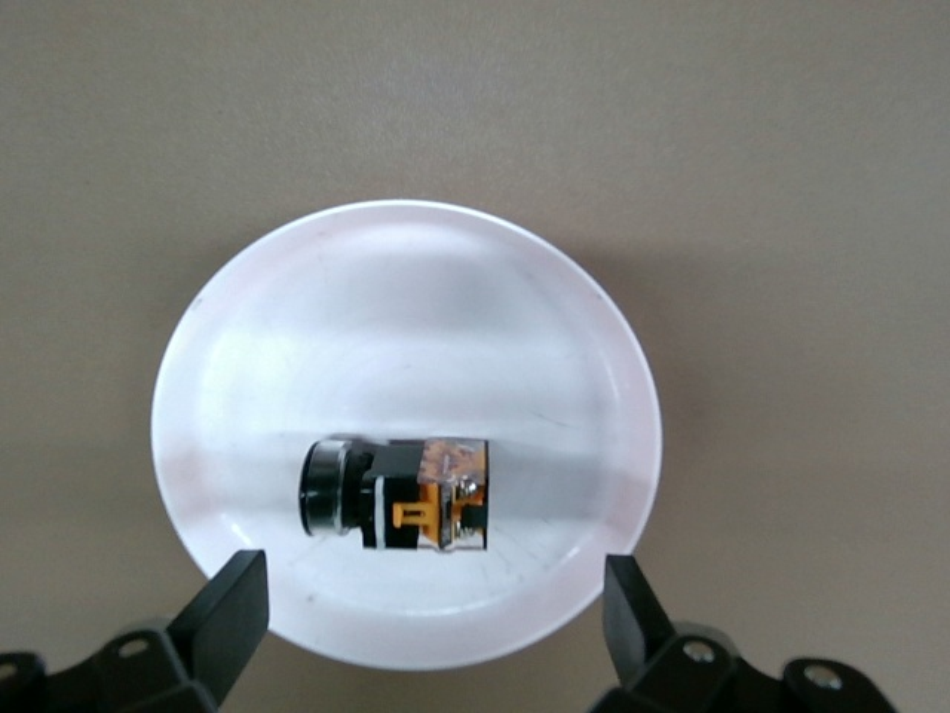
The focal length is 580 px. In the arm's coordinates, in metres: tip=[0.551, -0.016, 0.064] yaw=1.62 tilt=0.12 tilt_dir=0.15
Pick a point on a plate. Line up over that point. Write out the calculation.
Plate: at (490, 312)
Where the gripper would land: (444, 513)
Gap right in the picture: about 0.017 m
Gap up in the picture: about 0.063 m
Picture right, in the arm's axes = (cos(yaw), sin(yaw)) = (cos(1.62), sin(1.62)) = (-0.049, 0.999)
Picture up, in the arm's axes = (-sin(yaw), cos(yaw)) = (-0.999, -0.049)
Move = gap right * picture right + gap up * picture up = 0.017 * (-0.049, 0.999) + 0.063 * (-0.999, -0.049) = (-0.064, 0.014) m
New position = tip + move = (0.551, -0.016) + (-0.064, 0.014) = (0.487, -0.002) m
Distance to move = sqrt((-0.064)^2 + 0.014^2) = 0.066 m
Lined up before the move (within 0.02 m)? 0.066 >= 0.02, so no
